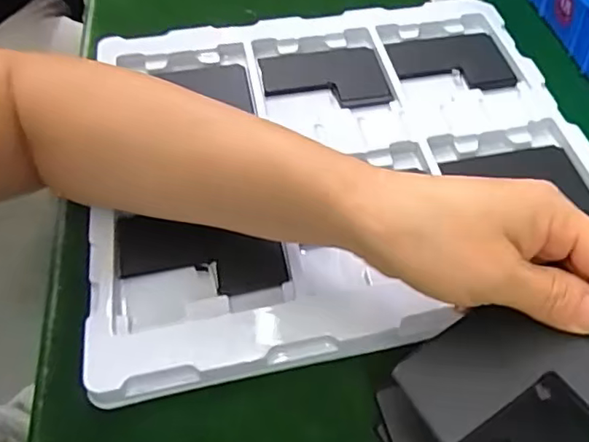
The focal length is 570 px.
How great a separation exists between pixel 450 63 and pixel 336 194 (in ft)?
0.802

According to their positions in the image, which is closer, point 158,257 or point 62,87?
point 62,87

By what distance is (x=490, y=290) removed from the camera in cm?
21.7

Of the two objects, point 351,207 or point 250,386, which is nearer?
point 351,207

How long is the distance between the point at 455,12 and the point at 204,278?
0.310 m

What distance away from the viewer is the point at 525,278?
0.213 metres

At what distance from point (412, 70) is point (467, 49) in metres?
0.054

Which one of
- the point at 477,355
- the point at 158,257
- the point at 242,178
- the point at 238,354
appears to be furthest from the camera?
the point at 158,257

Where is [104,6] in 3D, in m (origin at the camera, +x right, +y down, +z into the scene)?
(-0.168, -0.193, 0.525)

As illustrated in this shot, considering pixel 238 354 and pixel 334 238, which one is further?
pixel 238 354

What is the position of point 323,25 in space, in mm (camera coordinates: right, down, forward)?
(24, -160, 456)

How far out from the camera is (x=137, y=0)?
20.21 inches

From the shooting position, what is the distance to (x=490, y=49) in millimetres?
438

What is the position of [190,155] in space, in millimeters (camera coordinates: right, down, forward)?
(-48, -31, 276)

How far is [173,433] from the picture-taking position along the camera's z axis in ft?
0.948

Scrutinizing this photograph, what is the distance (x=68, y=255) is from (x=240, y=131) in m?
0.140

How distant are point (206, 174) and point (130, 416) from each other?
0.415 feet

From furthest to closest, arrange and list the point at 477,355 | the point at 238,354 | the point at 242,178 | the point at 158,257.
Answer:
the point at 158,257 > the point at 238,354 > the point at 242,178 > the point at 477,355

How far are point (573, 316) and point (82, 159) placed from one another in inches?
9.57

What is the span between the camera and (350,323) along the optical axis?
0.976 ft

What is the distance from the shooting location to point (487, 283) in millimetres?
215

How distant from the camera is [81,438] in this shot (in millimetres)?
288

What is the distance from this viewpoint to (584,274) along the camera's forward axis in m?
0.221
